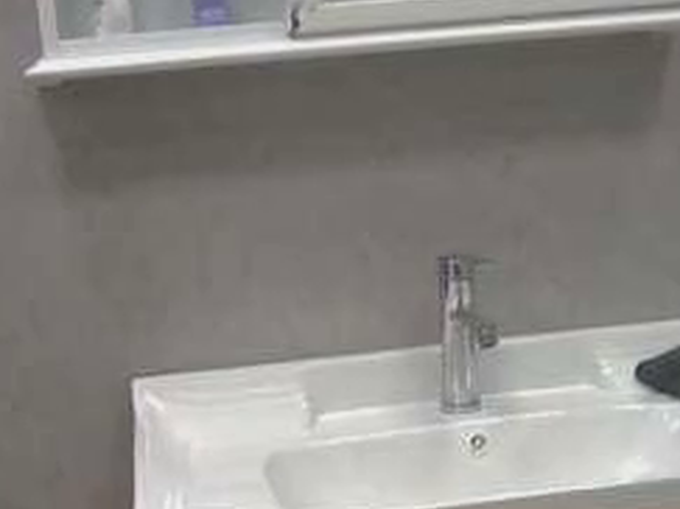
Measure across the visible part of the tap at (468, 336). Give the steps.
Physical span ≈ 18.0 cm
Edges: (468, 258), (468, 412)
Span in pixels = 412 - 258 = 154 px
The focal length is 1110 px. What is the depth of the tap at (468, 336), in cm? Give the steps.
Distance = focal length * physical span / span in pixels = 1110 * 18.0 / 154 = 129.7 cm
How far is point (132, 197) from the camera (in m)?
1.27
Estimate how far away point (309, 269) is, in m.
1.30
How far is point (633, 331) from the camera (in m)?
1.33
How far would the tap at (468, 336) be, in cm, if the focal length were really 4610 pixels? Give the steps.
Distance = focal length * physical span / span in pixels = 4610 * 18.0 / 154 = 538.8 cm
